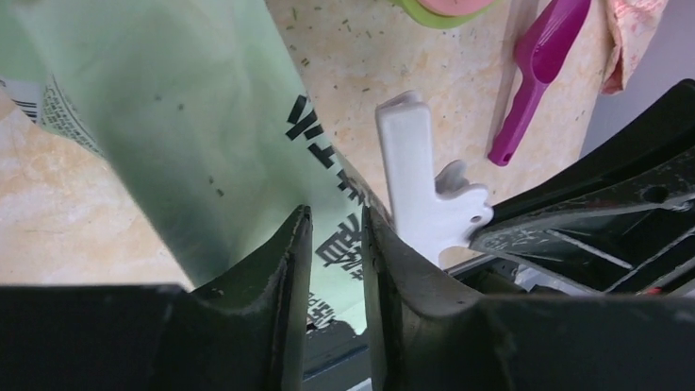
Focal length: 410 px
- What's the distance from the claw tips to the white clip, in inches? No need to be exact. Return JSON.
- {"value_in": 2}
